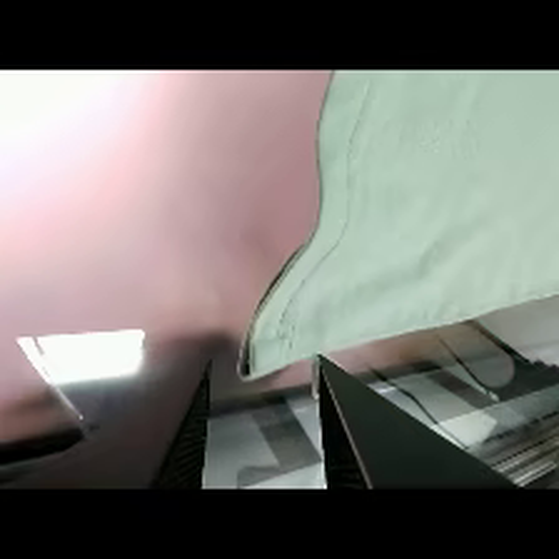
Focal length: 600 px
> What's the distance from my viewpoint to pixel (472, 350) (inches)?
13.2 in
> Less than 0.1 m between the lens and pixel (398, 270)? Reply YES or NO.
NO
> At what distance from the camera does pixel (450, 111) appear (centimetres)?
20.5 cm
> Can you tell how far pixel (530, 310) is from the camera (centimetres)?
34.6 cm
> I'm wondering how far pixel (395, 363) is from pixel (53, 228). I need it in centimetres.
19.2 cm
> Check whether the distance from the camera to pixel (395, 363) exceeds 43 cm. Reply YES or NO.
NO
